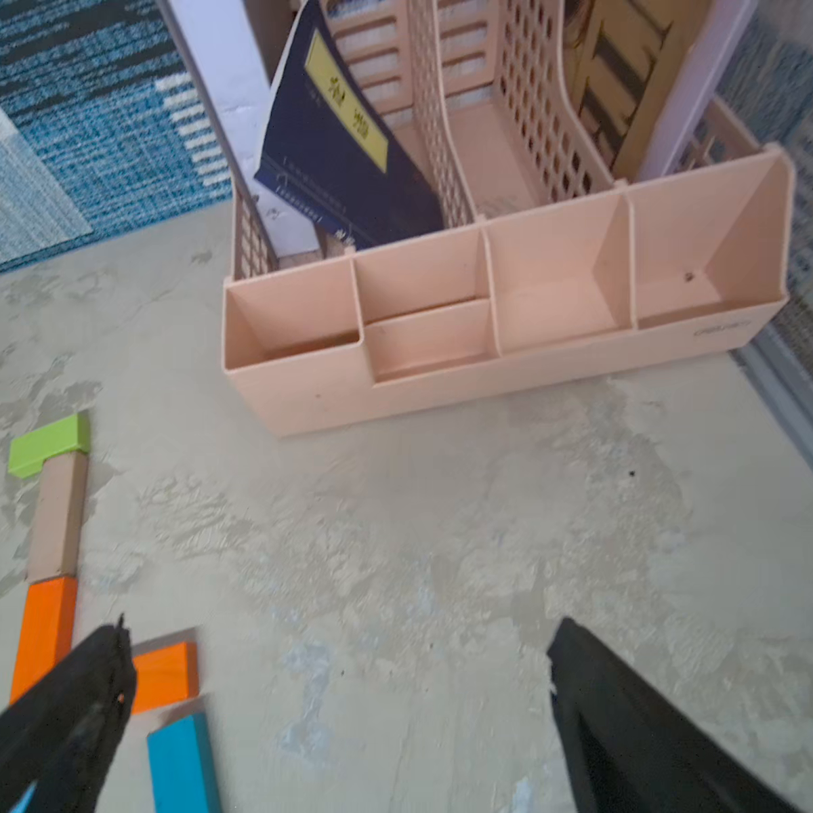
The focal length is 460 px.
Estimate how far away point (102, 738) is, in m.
0.09
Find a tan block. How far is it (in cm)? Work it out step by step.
Position in the image: (64, 478)
Edge pixels: (50, 578), (66, 453)
Size in the image = √((66 - 50)² + (578 - 453)²) = 126 px
Actual size ≈ 8.9 cm
Distance = focal length · actual size / size in the image = 460 · 8.9 / 126 = 32.5 cm
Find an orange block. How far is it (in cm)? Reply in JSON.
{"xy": [167, 667], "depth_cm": 27.5}
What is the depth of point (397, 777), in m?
0.24
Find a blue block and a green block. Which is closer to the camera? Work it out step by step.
Blue block: pixel (185, 763), depth ≈ 24.9 cm
Green block: pixel (59, 438), depth ≈ 37.1 cm
Comparison: 24.9 < 37.1
Closer: blue block
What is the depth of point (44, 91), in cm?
42.8
